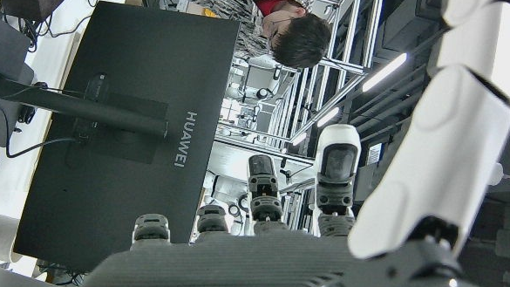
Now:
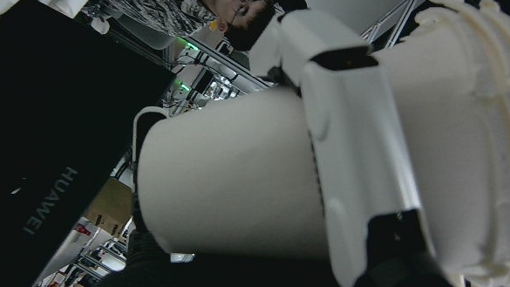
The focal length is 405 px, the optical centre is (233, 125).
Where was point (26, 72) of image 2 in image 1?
[121, 58]
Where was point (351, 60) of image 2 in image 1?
on the gripper
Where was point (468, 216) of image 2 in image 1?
out of view
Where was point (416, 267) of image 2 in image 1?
on the gripper
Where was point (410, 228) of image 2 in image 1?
on the gripper
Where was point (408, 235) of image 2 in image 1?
on the gripper
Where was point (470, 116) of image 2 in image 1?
out of view
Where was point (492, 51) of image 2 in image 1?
out of view
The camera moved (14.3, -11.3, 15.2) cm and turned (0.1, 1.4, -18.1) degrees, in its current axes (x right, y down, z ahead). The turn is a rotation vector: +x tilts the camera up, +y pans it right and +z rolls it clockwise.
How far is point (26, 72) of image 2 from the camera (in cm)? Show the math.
Match in image 1: (121, 58)
Lens distortion: small
Corrected for the turn = (121, 58) rotated by (-0.1, -1.4, 18.1) degrees = (137, 25)
Shift in x = 137 - 26 = 111 px
Pixels from centre = 137 - 233 = -96 px
Depth = (focal length * move right - pixels from centre * move ahead) / shift = (405 * 14.3 - (-96) * 15.2) / 111 = (5791.5 - (-1459.2)) / 111 = 7250.7 / 111 = 65.3 cm
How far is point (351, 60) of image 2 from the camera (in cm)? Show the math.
Match in image 1: it moves with the camera, so can't triangulate
Depth ~ 10.2 cm
